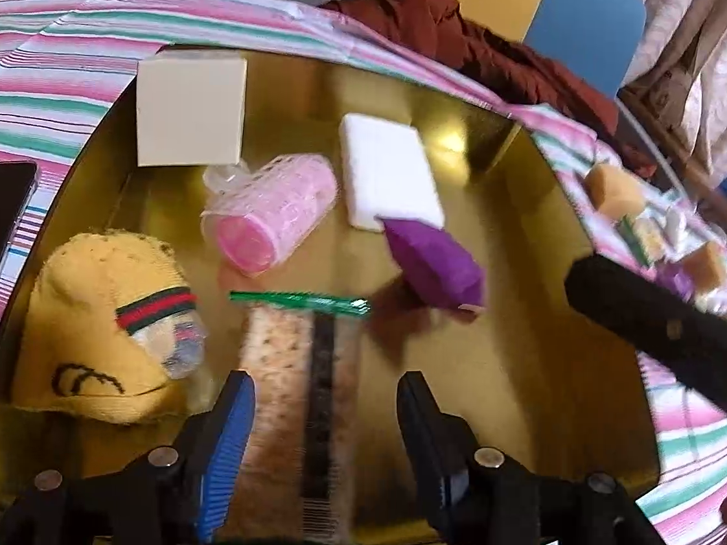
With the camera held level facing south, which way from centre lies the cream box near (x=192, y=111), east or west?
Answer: east
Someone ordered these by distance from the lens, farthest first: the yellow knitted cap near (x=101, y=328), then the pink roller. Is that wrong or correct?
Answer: wrong
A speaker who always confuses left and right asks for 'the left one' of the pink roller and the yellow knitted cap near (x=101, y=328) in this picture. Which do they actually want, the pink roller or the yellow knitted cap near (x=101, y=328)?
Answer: the pink roller
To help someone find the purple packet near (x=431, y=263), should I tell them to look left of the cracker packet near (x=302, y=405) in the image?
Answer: no
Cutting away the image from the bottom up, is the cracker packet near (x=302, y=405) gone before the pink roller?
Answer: yes
